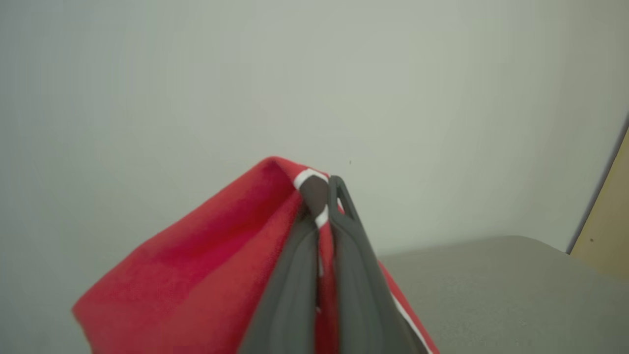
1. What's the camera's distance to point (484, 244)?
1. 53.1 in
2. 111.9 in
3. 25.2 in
3
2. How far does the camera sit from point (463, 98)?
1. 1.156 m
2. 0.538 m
2
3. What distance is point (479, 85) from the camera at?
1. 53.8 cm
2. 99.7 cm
1
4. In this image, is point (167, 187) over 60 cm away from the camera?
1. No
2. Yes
1
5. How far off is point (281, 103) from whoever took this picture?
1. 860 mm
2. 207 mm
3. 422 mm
3
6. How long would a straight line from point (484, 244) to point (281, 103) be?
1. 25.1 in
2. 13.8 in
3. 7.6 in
1
